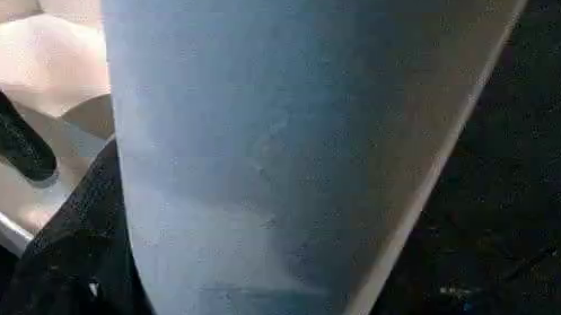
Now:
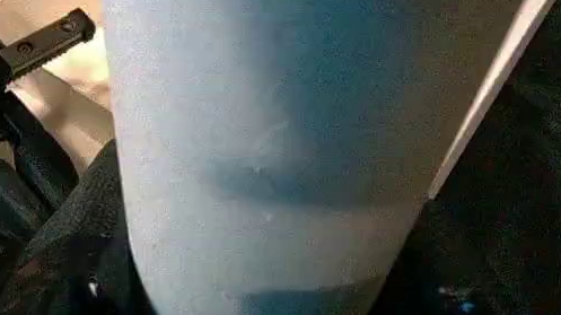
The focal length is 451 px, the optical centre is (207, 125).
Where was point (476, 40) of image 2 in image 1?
on the gripper
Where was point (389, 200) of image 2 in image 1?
on the gripper
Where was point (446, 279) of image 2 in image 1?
on the gripper
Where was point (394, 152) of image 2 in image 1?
on the gripper
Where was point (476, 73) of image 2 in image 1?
on the gripper
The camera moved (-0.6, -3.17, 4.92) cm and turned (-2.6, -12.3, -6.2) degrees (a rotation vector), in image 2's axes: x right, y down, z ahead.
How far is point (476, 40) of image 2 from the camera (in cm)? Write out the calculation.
In image 1: it moves with the camera, so can't triangulate
Estimated depth ~ 4.6 cm
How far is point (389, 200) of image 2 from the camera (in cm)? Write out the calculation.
In image 1: it moves with the camera, so can't triangulate
Estimated depth ~ 5.7 cm
